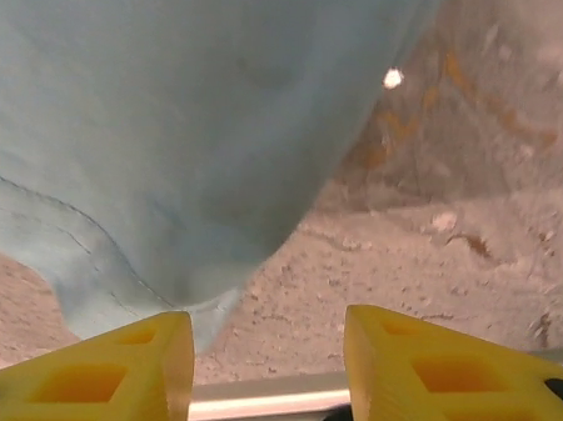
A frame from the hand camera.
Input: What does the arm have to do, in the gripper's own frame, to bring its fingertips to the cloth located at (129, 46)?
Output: left by 2.6 cm, up by 4.9 cm, forward by 2.3 cm
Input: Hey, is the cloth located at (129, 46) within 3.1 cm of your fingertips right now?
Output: no
